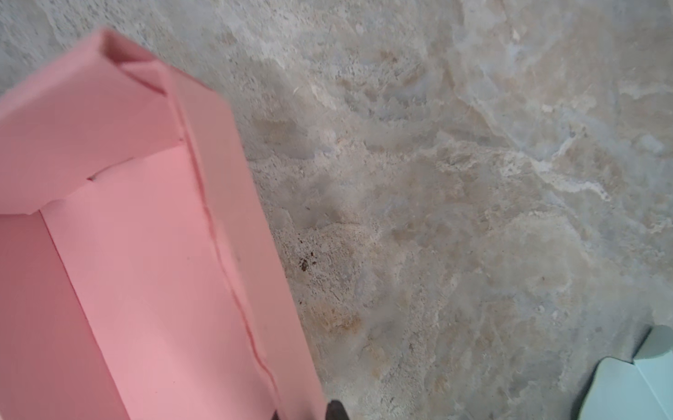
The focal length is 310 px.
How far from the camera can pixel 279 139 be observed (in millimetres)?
169

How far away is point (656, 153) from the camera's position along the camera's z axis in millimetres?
312

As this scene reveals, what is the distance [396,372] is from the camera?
19.2 cm

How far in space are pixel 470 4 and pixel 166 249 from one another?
23.6 centimetres

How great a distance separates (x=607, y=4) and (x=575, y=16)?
0.038 meters

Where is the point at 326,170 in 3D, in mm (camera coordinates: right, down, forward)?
(-7, -20, 179)

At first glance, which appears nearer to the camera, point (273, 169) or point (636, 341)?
point (273, 169)

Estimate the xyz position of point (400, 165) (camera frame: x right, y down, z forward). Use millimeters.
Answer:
(38, -24, 200)

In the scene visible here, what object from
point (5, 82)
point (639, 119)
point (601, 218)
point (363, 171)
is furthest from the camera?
point (639, 119)

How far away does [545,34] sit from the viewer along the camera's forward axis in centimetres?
25.7

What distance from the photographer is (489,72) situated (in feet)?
0.766

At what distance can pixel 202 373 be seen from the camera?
119 millimetres

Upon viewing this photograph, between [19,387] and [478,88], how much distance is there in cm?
28.2

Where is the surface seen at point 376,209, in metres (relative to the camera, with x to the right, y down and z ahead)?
(0.023, 0.001, 0.192)

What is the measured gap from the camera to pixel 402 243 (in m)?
0.198

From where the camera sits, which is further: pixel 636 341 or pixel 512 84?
pixel 636 341

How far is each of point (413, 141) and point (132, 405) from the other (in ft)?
0.664

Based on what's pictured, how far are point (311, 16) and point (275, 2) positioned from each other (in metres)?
0.020

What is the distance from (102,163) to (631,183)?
1.256 ft

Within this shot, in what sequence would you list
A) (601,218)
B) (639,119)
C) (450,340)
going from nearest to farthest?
(450,340)
(601,218)
(639,119)

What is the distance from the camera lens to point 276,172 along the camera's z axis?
167 millimetres

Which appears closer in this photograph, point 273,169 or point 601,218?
point 273,169

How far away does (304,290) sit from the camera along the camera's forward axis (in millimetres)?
170
